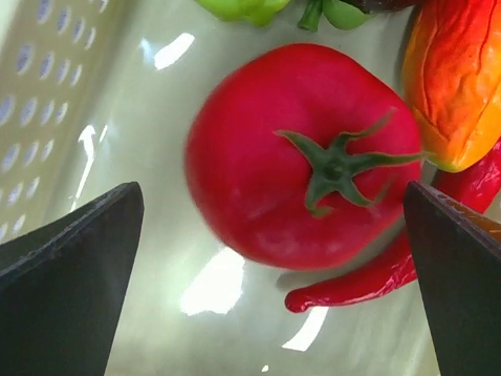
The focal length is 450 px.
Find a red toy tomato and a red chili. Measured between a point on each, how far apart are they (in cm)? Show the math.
Red toy tomato: at (303, 142), depth ≈ 13.8 cm
Red chili: at (470, 186), depth ≈ 19.6 cm
Gap in the image plane ≈ 7.8 cm
Depth gap = 19.6 − 13.8 = 5.8 cm
Total distance = √(gap in the image plane² + depth gap²) = √(7.8² + 5.8²) = 9.7 cm
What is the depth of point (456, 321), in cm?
10.6
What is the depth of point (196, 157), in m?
0.150
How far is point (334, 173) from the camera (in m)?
0.137
